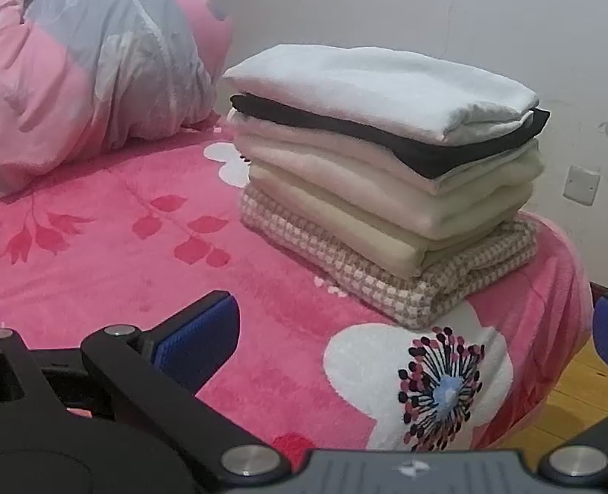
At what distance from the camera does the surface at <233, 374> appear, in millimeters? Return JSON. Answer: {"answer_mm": 454}
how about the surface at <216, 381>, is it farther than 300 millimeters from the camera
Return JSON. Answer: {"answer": true}
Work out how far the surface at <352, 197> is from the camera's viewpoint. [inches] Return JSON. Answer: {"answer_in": 20.2}
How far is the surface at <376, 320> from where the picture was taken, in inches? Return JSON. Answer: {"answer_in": 20.5}
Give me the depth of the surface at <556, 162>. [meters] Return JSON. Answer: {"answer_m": 1.310}
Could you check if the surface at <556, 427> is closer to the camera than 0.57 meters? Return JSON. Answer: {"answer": false}
